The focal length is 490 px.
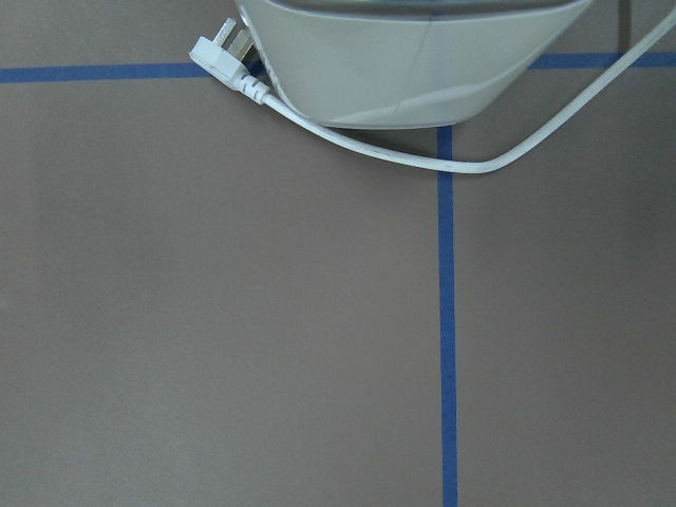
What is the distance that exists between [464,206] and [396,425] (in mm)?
154

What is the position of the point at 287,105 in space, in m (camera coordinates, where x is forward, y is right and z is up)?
(0.303, -0.031, 0.093)

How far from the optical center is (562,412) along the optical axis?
329 millimetres

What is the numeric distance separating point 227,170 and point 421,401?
0.20 metres

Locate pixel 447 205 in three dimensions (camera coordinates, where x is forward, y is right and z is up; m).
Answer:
(0.329, 0.073, 0.034)

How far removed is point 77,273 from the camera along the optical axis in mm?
335

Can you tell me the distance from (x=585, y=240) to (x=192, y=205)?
0.870ft

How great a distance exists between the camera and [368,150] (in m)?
0.32

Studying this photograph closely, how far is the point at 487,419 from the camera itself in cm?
33.0

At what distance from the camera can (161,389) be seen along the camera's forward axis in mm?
335

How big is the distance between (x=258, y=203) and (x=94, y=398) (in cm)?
17.6

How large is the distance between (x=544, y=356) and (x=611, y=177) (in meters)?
0.13

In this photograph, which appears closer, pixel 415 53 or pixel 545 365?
pixel 415 53

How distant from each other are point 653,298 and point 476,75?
21.7 centimetres

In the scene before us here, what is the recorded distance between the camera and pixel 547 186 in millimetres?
327

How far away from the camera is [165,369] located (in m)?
0.34

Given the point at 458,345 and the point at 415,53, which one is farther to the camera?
the point at 458,345

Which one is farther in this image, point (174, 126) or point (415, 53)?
point (174, 126)

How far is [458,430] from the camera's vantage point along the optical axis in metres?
0.33

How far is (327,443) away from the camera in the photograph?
33.3cm

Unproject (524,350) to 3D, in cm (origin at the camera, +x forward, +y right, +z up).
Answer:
(32.9, 12.5, -6.4)
